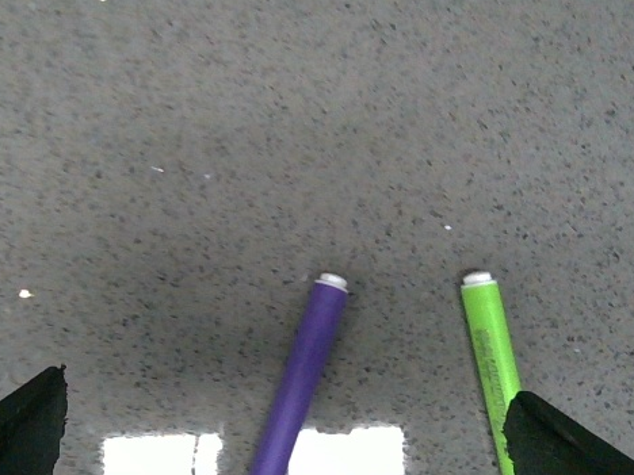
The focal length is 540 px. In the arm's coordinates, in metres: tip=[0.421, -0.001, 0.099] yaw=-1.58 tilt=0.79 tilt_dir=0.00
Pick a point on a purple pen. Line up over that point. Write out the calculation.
Purple pen: at (314, 336)
Where the gripper would land: (256, 408)
Offset right in the picture ≈ 0.025 m
Offset up in the picture ≈ 0.030 m
Picture right, in the arm's axes = (cos(yaw), sin(yaw)) = (cos(-1.58), sin(-1.58)) = (-0.009, -1.000)
Picture up, in the arm's axes = (-sin(yaw), cos(yaw)) = (1.000, -0.009)
Move = offset right * picture right + offset up * picture up = 0.025 * (-0.009, -1.000) + 0.030 * (1.000, -0.009) = (0.030, -0.025) m
New position = tip + move = (0.421, -0.001) + (0.030, -0.025) = (0.451, -0.026) m
Distance to move = sqrt(0.030^2 + (-0.025)^2) = 0.039 m
Lined up already (within 0.02 m)? 0.039 >= 0.02, so no
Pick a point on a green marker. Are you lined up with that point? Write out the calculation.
Green marker: at (480, 292)
Where the gripper would land: (256, 408)
Offset right in the picture ≈ 0.099 m
Offset up in the picture ≈ 0.051 m
Picture right, in the arm's axes = (cos(yaw), sin(yaw)) = (cos(-1.58), sin(-1.58)) = (-0.009, -1.000)
Picture up, in the arm's axes = (-sin(yaw), cos(yaw)) = (1.000, -0.009)
Move = offset right * picture right + offset up * picture up = 0.099 * (-0.009, -1.000) + 0.051 * (1.000, -0.009) = (0.050, -0.099) m
New position = tip + move = (0.421, -0.001) + (0.050, -0.099) = (0.471, -0.100) m
Distance to move = sqrt(0.050^2 + (-0.099)^2) = 0.111 m
Lined up (within 0.02 m)? 0.111 >= 0.02, so no
